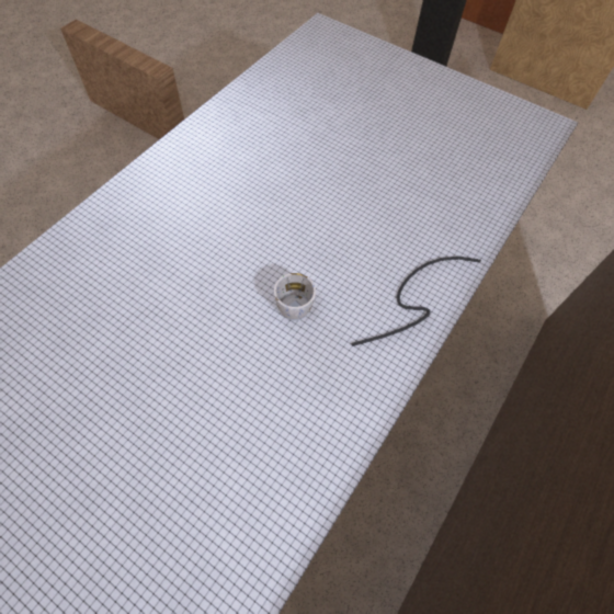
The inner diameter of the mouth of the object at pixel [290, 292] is 6.4 centimeters.
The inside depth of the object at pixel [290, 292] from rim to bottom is 5.5 centimeters.
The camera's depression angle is 60 deg.
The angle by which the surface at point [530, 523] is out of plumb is 0 deg.
